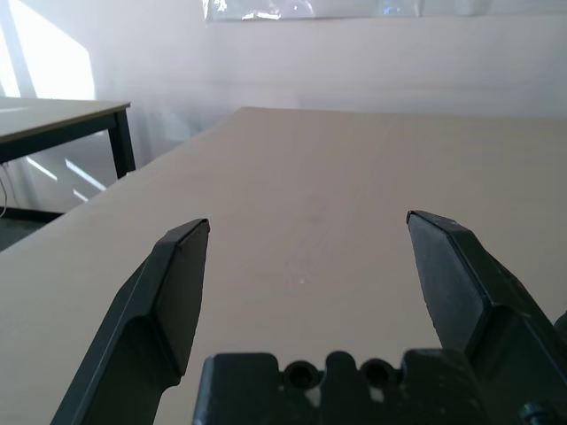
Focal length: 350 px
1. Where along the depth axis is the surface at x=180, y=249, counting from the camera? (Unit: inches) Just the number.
3.8
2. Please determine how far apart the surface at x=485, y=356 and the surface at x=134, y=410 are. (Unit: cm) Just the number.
7.8
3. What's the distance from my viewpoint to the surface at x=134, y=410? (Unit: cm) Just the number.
7.4
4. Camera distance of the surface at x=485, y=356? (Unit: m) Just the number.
0.079
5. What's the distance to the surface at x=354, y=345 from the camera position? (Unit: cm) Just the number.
22.4
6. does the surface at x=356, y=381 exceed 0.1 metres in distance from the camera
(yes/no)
no
